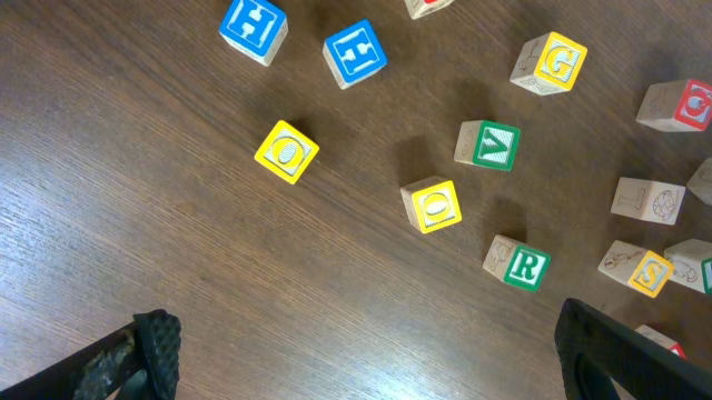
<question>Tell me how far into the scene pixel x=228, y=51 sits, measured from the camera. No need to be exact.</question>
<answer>It's 24 cm away.</answer>
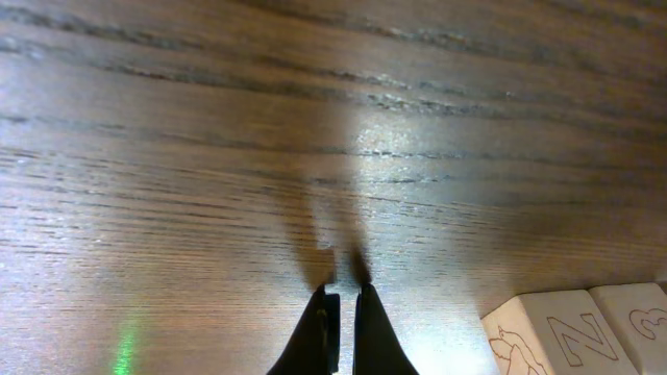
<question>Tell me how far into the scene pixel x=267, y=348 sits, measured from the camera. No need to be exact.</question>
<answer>It's 13 cm away.</answer>
